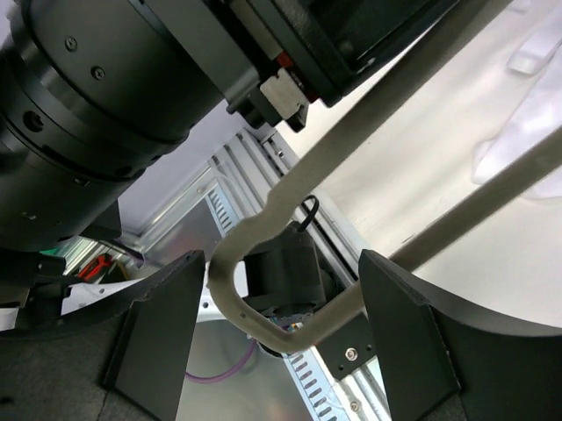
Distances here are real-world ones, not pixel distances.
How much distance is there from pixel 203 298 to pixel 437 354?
10.61 inches

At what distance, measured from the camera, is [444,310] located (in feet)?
0.272

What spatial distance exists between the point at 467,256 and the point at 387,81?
1.086ft

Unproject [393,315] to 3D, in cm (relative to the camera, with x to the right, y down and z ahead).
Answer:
(3.4, 3.1, 10.6)

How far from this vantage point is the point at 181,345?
11.7 cm

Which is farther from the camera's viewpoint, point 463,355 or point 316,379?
point 316,379

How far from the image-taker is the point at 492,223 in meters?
0.370

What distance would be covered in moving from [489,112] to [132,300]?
0.449 m

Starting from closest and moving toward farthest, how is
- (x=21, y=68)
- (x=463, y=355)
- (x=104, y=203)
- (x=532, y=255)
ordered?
(x=463, y=355), (x=21, y=68), (x=104, y=203), (x=532, y=255)

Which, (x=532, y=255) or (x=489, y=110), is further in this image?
(x=489, y=110)

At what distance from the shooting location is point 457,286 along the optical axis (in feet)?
1.204

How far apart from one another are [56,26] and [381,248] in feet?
1.266

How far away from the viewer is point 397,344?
0.336ft

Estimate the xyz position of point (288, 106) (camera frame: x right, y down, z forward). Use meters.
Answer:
(0.001, -0.025, 0.078)

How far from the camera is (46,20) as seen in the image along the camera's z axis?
9.1 cm

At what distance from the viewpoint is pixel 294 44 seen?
82 mm

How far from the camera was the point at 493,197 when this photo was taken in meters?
0.122

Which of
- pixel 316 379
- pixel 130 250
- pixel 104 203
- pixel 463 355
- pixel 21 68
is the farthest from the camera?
pixel 130 250

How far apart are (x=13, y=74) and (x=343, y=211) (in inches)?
15.58

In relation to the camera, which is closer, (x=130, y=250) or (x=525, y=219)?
(x=525, y=219)

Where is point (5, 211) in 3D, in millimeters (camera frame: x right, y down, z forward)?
(-93, -1, 114)

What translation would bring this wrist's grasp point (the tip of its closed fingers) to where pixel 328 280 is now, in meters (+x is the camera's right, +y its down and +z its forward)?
(0.054, 0.059, 0.258)

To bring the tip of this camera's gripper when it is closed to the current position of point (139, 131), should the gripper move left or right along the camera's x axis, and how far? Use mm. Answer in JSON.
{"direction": "left", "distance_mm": 42}

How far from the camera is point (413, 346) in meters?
0.090

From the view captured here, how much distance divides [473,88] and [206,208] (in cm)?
42.6

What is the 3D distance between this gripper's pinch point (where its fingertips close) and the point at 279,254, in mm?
171

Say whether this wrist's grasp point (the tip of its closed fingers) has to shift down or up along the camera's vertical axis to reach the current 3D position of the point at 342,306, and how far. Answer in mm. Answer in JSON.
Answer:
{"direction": "down", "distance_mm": 22}
